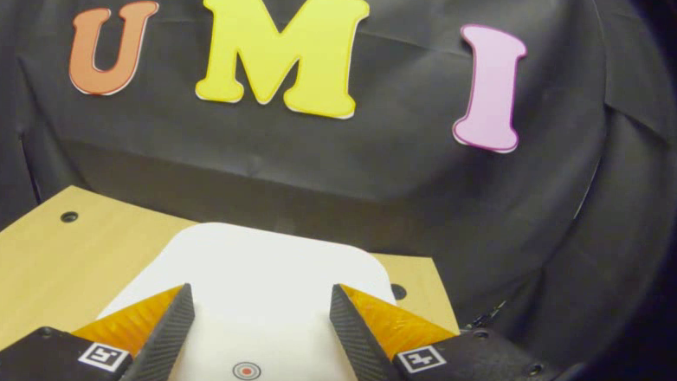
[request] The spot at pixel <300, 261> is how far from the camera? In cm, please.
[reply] 24.1 cm, roughly.
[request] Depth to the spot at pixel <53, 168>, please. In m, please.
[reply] 0.576 m from the camera.
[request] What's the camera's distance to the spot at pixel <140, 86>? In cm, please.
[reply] 49.7 cm, roughly.
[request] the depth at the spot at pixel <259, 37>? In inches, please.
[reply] Approximately 18.7 in.
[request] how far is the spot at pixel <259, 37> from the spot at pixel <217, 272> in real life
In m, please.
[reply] Around 0.519 m, point to point.
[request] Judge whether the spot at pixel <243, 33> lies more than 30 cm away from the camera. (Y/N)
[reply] Y
